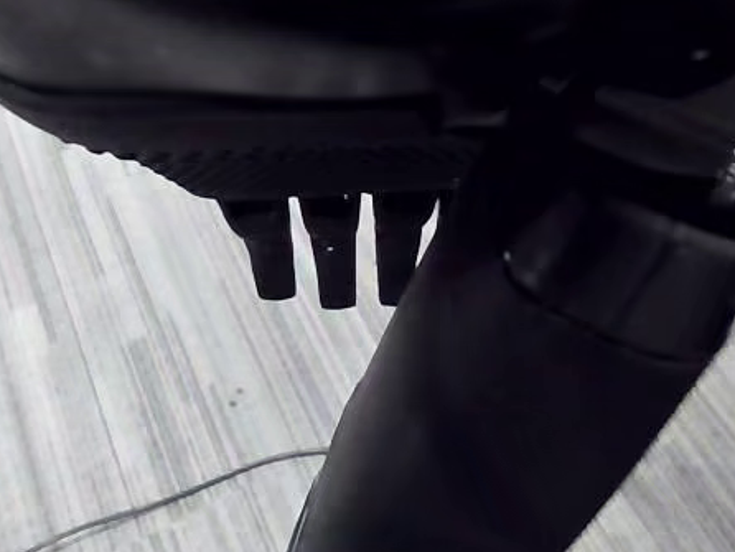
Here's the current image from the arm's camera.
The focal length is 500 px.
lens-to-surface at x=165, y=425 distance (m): 0.612
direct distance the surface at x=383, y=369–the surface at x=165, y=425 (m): 0.617
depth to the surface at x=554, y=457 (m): 0.061
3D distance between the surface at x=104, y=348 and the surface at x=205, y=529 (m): 0.268
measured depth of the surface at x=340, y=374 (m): 0.650
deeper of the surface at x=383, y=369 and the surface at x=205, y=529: surface at x=205, y=529
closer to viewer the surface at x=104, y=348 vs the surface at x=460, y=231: surface at x=460, y=231
